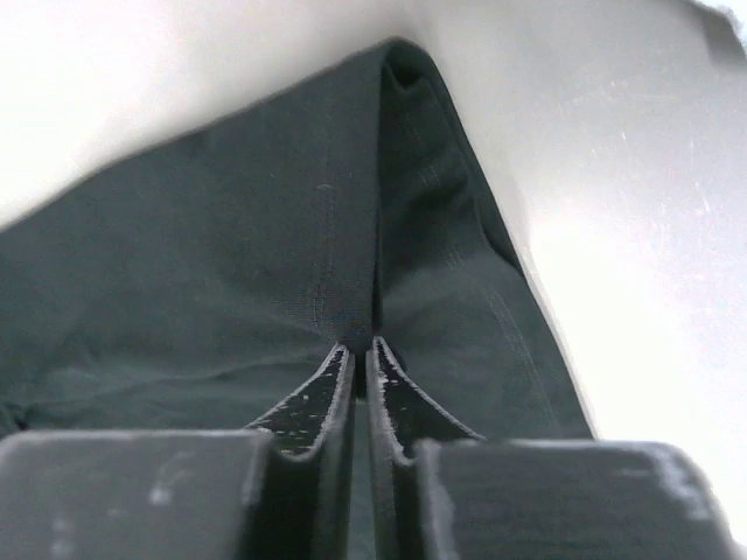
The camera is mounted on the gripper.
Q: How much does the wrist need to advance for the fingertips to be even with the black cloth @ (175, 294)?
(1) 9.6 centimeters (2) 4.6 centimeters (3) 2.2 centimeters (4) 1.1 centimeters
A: 1
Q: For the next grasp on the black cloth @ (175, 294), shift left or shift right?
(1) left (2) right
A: 1
